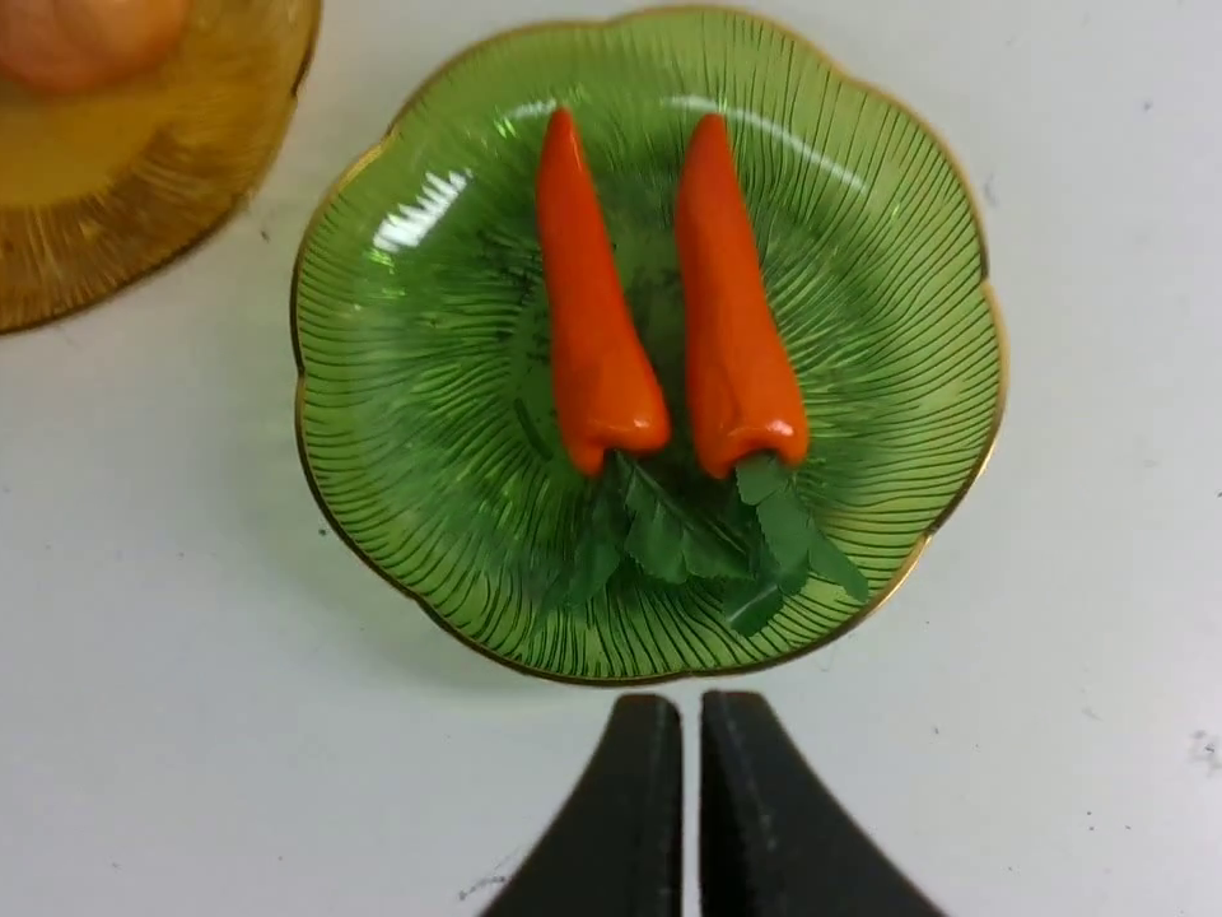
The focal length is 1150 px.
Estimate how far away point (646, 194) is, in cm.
45.6
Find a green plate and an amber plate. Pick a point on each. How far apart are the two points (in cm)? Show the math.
Green plate: at (451, 492), depth ~ 42.6 cm
Amber plate: at (60, 192), depth ~ 47.1 cm
Gap in the image plane ~ 20.5 cm
Depth gap = 47.1 - 42.6 = 4.5 cm
Distance = sqrt(gap in the image plane**2 + depth gap**2) = sqrt(20.5**2 + 4.5**2) = 21.0 cm
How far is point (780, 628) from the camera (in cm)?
38.7
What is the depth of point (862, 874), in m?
0.082
